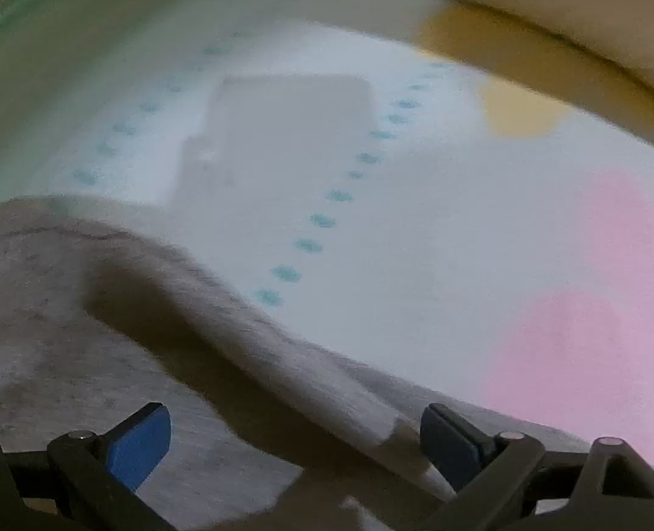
dist the surface at (5, 153) to the surface at (558, 23)?
A: 92.6 centimeters
B: 45.8 centimeters
B
How far is the surface at (218, 171) located from the surface at (14, 282)?
A: 23.9 centimeters
B: 13.4 centimeters
B
How far into the scene is the surface at (14, 282), counting from the camera?
A: 12.4 centimeters
B: 20.8 centimeters
B
How far into the scene is the surface at (218, 171), counting from the camera?
A: 25.4 centimeters
B: 11.6 centimeters
C: 2.4 centimeters
D: 5.3 centimeters
A
Farther one, the surface at (532, 404) or the surface at (5, 153)?
A: the surface at (5, 153)
B: the surface at (532, 404)
A
Hey, which is nearer the camera, the surface at (14, 421) or the surface at (558, 23)?
A: the surface at (14, 421)
B: the surface at (558, 23)
A
How much distance separates the camera from the surface at (67, 136)?
A: 95.5 centimeters
B: 176.4 centimeters
C: 51.7 centimeters
D: 28.0 centimeters
D
